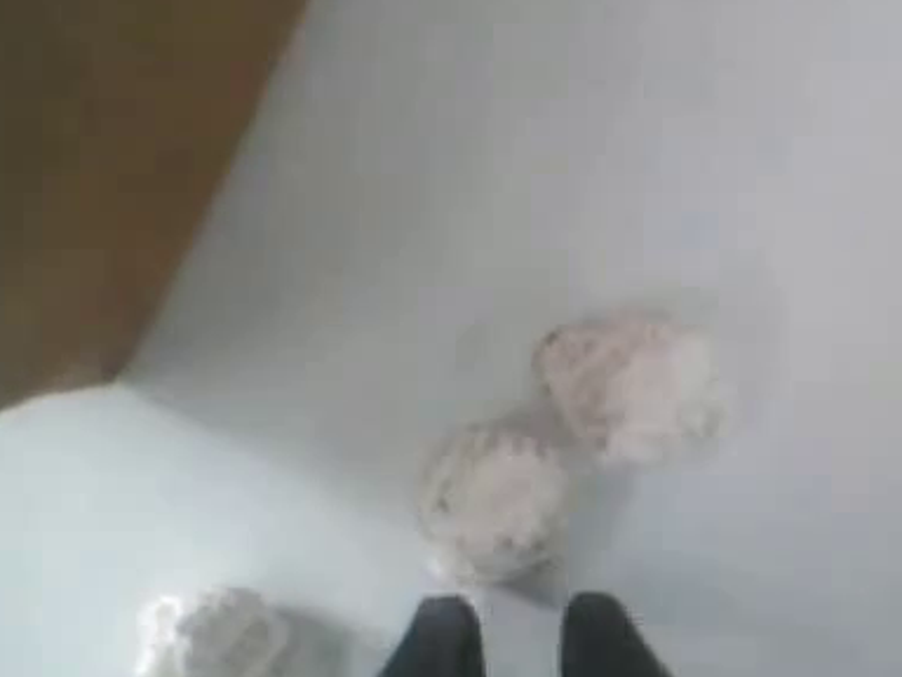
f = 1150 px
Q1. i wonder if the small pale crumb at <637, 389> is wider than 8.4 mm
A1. yep

